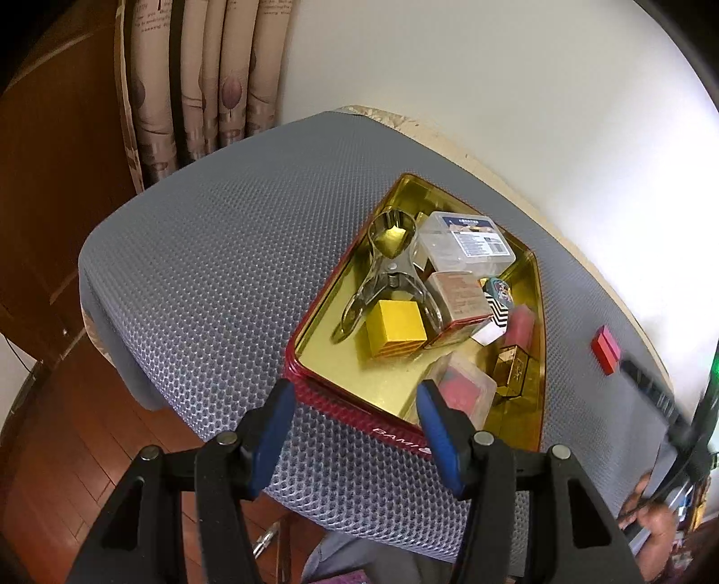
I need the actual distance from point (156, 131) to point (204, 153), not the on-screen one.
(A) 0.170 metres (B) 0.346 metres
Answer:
A
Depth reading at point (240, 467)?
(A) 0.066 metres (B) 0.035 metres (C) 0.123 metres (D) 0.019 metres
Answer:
A
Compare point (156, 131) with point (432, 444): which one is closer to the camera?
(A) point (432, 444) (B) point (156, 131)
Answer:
A
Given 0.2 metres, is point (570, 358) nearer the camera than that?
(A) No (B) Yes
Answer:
A
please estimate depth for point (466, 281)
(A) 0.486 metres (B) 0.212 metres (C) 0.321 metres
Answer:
B
